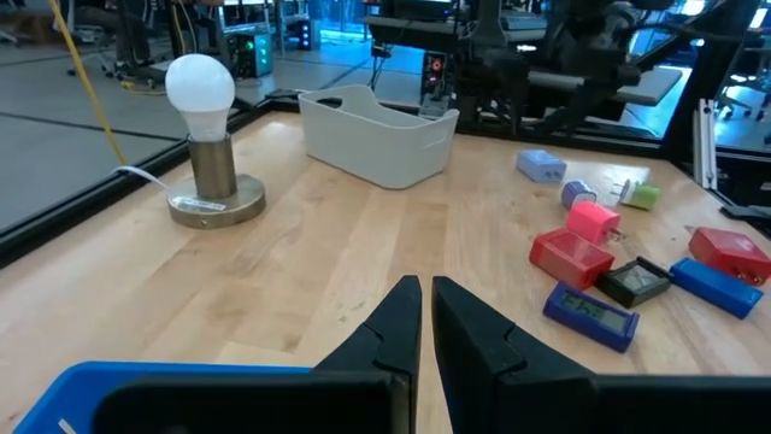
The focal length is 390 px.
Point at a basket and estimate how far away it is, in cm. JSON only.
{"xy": [387, 145], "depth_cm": 46.7}
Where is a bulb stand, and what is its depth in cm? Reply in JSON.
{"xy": [215, 199], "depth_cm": 40.4}
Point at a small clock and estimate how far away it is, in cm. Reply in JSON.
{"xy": [633, 283], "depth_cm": 34.3}
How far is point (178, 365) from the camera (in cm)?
19.0
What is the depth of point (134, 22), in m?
3.370
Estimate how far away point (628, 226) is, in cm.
46.4
